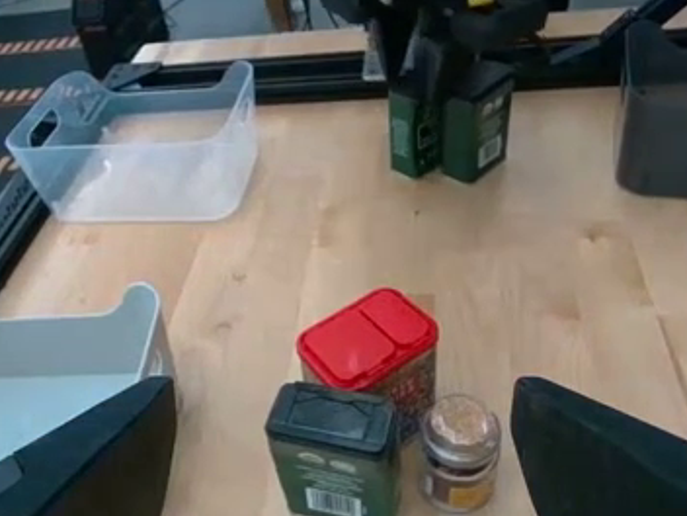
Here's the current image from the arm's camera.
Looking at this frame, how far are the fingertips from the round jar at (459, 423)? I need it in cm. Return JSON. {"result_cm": 21.1}
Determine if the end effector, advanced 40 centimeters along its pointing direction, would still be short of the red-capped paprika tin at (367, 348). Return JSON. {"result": false}
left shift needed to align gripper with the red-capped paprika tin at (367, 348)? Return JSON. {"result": false}
